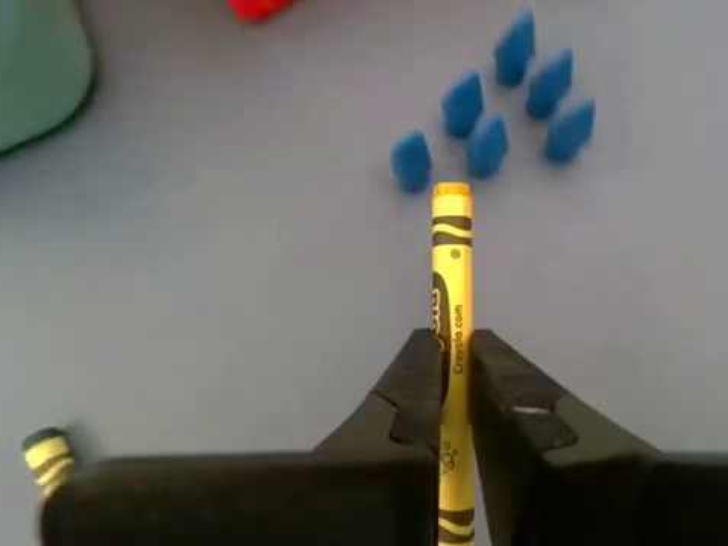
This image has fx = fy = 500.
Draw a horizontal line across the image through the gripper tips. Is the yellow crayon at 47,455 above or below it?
Below.
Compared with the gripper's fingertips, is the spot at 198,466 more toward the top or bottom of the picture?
Bottom.
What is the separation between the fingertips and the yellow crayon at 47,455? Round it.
11 centimetres.
